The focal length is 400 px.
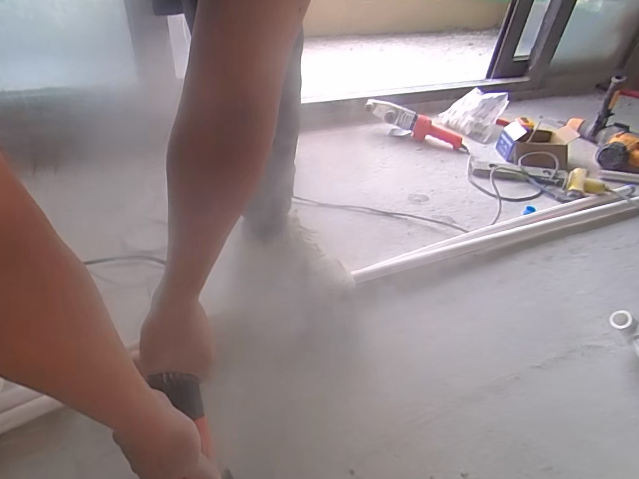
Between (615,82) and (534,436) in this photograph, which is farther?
(615,82)

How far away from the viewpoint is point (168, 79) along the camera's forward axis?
109.9cm

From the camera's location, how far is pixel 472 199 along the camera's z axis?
3.613 ft

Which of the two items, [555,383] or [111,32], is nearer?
[555,383]

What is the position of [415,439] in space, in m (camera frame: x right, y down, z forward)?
(0.145, 0.300, 0.602)

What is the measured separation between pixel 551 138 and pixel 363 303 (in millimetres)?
1037

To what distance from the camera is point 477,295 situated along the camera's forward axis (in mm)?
807

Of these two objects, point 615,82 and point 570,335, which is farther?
point 615,82

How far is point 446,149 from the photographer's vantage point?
1.330 meters

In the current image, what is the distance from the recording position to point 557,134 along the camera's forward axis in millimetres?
1351

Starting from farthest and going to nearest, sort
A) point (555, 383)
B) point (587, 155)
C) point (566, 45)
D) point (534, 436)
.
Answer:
point (566, 45) → point (587, 155) → point (555, 383) → point (534, 436)

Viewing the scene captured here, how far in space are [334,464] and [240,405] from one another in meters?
0.155

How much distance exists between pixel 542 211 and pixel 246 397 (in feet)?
3.021

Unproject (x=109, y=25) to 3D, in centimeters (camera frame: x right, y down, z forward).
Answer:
(-53.0, -53.9, 101.0)

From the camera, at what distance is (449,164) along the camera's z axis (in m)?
1.253

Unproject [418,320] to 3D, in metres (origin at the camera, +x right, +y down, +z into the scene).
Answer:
(0.180, 0.147, 0.726)

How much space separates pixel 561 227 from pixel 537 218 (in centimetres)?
6.5

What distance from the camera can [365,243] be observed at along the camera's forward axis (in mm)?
906

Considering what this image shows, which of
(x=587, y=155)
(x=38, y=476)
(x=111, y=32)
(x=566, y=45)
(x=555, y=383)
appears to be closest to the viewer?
(x=38, y=476)

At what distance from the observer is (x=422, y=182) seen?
1166 millimetres

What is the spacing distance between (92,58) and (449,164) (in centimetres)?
103.6

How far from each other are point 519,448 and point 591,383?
0.210 m

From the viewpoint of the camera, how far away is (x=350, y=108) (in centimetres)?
139.9
